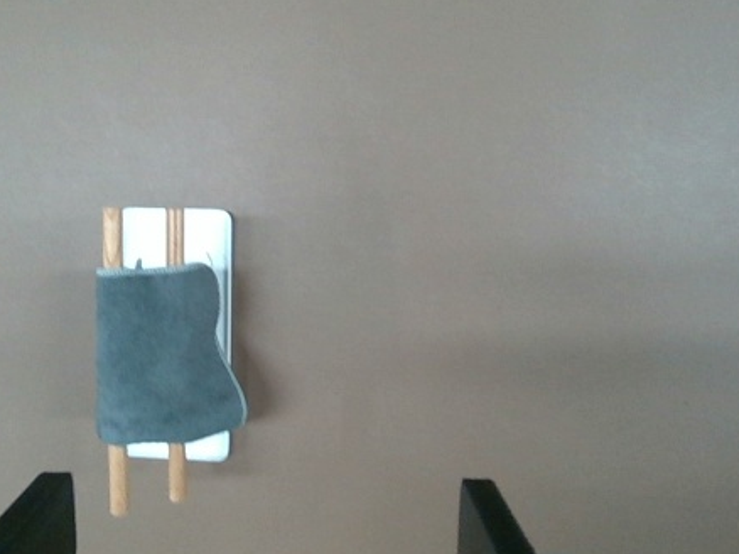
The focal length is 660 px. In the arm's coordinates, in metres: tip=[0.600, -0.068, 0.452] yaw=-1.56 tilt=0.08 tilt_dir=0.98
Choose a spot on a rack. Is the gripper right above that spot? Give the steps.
Rack: pixel (118, 483)
Going straight down, the gripper lands at: (334, 312)
Gap right in the image ≈ -0.168 m
Gap up in the image ≈ -0.120 m
Image right, in the arm's axes = (cos(yaw), sin(yaw)) = (cos(-1.56), sin(-1.56)) = (0.011, -1.000)
Image up, in the arm's axes = (-sin(yaw), cos(yaw)) = (1.000, 0.011)
Move = gap right × image right + gap up × image up = -0.168 × (0.011, -1.000) + (-0.120) × (1.000, 0.011) = (-0.122, 0.167) m
New position = tip + move = (0.600, -0.068) + (-0.122, 0.167) = (0.478, 0.099) m
Length of the move = √((-0.122)² + 0.167²) = 0.207 m
Lined up (within 0.02 m)? 0.207 ≥ 0.02, so no
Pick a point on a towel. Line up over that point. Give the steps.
Towel: pixel (159, 357)
Going straight down, the gripper lands at: (334, 312)
Gap right in the image ≈ -0.133 m
Gap up in the image ≈ -0.020 m
Image right, in the arm's axes = (cos(yaw), sin(yaw)) = (cos(-1.56), sin(-1.56)) = (0.011, -1.000)
Image up, in the arm's axes = (-sin(yaw), cos(yaw)) = (1.000, 0.011)
Move = gap right × image right + gap up × image up = -0.133 × (0.011, -1.000) + (-0.020) × (1.000, 0.011) = (-0.021, 0.133) m
New position = tip + move = (0.600, -0.068) + (-0.021, 0.133) = (0.579, 0.065) m
Length of the move = √((-0.021)² + 0.133²) = 0.135 m
Already lined up (within 0.02 m)? 0.135 ≥ 0.02, so no
